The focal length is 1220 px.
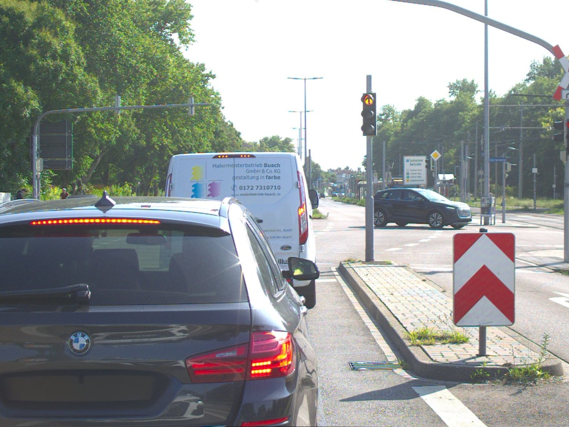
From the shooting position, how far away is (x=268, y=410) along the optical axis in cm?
453

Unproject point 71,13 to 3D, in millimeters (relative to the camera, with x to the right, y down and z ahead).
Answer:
(-10607, -9887, 60584)

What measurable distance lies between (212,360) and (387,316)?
948cm

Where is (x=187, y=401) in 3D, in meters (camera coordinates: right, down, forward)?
(-0.34, 0.67, 4.33)

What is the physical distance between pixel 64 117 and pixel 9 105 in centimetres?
799

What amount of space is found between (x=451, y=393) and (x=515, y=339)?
2725 mm

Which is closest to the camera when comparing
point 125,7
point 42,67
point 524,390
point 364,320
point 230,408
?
point 230,408

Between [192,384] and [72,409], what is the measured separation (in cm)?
45

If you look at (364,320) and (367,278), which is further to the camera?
(367,278)

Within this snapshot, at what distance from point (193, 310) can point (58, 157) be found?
2393 inches

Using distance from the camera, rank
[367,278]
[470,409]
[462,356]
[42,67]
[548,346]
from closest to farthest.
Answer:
1. [470,409]
2. [462,356]
3. [548,346]
4. [367,278]
5. [42,67]

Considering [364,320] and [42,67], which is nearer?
[364,320]

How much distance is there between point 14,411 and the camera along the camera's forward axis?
4338mm

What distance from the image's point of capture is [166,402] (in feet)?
15.1

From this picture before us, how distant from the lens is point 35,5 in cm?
5891

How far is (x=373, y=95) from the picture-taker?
75.3 ft

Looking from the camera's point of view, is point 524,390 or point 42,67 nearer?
point 524,390

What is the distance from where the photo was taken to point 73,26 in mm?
60565

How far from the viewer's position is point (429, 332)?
37.2 feet

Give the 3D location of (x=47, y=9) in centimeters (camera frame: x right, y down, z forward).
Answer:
(-1163, -998, 5975)

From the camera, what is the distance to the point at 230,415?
4.62 m

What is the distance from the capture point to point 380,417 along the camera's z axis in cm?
817

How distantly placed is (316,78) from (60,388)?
74040mm
